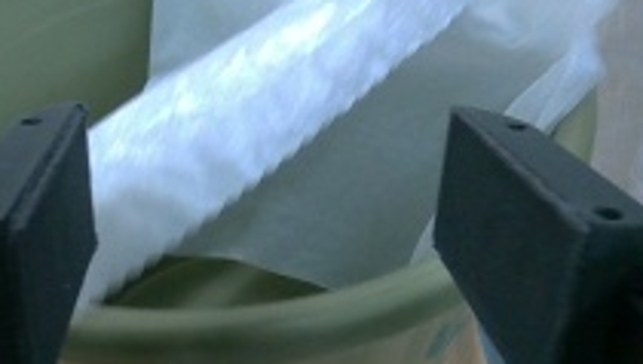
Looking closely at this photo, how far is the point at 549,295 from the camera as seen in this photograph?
79 mm

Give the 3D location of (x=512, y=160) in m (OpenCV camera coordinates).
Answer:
(0.024, -0.003, 0.088)

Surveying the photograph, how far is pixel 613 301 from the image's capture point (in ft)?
0.25

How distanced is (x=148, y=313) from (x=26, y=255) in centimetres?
5.4

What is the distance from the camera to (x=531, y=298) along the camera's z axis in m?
0.08

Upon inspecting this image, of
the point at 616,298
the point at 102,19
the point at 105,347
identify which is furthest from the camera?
the point at 102,19

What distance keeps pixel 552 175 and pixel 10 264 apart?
0.211ft

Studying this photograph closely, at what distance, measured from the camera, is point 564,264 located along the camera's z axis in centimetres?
7.6

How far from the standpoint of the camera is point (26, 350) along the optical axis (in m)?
0.07

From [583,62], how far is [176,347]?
0.407 feet

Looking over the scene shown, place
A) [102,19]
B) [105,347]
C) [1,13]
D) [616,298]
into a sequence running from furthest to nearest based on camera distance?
[102,19]
[1,13]
[105,347]
[616,298]

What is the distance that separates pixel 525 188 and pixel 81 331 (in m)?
0.09

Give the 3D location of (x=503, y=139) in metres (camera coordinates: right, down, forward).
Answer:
(0.024, -0.006, 0.094)

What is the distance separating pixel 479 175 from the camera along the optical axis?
95 millimetres

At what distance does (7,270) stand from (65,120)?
0.101 feet

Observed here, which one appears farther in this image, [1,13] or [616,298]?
[1,13]

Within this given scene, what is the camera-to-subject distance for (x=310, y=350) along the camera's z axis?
0.13m

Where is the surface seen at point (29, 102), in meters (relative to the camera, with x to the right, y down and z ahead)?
(-0.118, -0.032, 0.253)

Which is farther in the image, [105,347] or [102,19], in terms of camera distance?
[102,19]

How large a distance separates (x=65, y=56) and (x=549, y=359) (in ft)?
0.79

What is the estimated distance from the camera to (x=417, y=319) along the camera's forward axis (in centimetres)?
13.5

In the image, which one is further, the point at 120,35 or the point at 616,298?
the point at 120,35

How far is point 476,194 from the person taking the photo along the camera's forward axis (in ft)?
0.32
